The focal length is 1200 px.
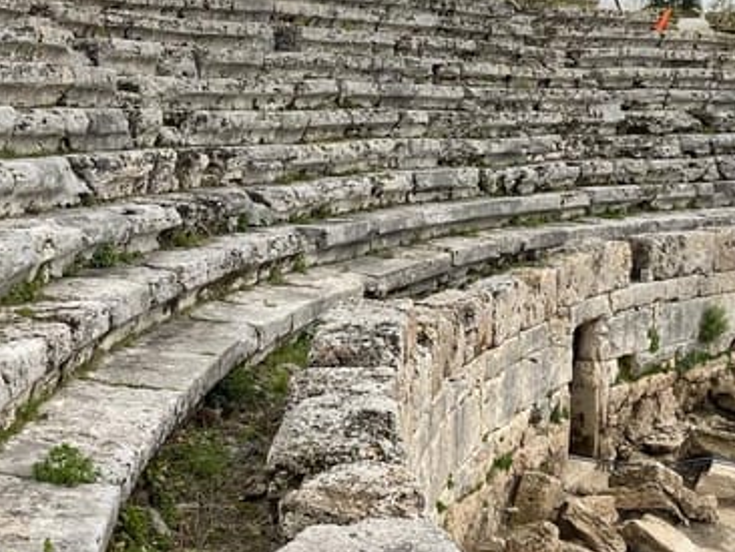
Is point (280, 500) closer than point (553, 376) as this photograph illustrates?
Yes

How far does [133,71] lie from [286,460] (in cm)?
581

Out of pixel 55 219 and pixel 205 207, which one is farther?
pixel 205 207

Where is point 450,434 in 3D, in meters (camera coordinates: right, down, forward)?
(0.52, 0.99, 7.51)

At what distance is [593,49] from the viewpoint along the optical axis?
16459 millimetres

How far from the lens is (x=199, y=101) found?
388 inches

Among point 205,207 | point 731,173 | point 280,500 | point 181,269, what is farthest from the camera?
point 731,173

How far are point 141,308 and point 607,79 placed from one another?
11.0 meters

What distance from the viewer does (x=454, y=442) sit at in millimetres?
7644

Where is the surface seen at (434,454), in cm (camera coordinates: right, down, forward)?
(40, 105, 707)

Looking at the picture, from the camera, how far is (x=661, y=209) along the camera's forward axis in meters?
13.7

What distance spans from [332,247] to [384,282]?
643mm

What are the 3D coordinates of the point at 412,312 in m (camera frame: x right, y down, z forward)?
(0.26, 0.21, 6.88)

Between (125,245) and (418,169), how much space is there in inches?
185

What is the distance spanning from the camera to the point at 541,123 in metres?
13.8

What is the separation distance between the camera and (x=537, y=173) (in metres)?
12.7

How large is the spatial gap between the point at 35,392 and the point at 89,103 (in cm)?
410

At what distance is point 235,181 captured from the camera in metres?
9.15

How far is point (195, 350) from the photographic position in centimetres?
589

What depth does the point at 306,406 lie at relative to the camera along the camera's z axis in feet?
16.3

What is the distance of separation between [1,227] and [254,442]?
5.47ft

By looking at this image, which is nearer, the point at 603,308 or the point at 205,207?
the point at 205,207

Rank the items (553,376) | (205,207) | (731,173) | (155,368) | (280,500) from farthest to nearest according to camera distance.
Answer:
(731,173)
(553,376)
(205,207)
(155,368)
(280,500)
